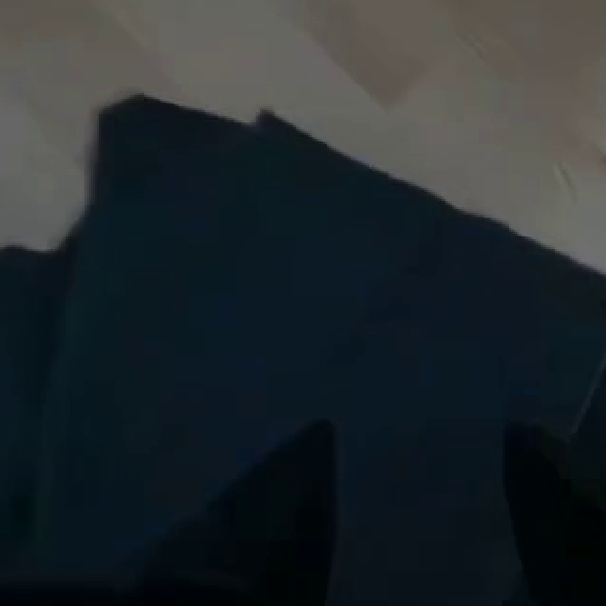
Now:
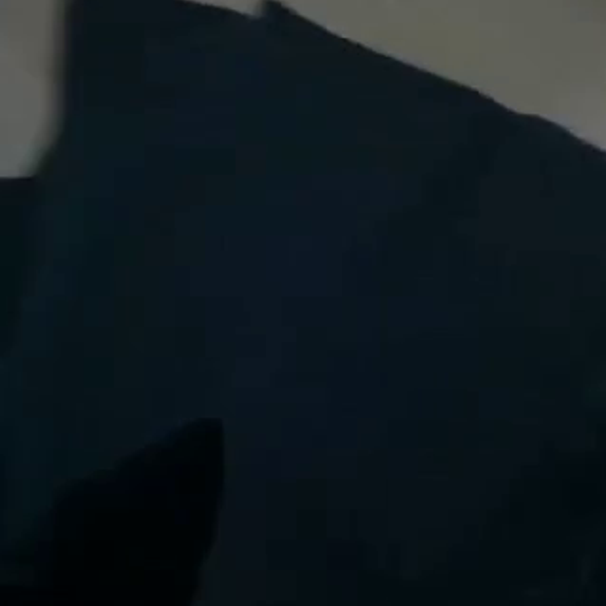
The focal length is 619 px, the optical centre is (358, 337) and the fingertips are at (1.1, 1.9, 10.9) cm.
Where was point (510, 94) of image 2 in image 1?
[463, 188]
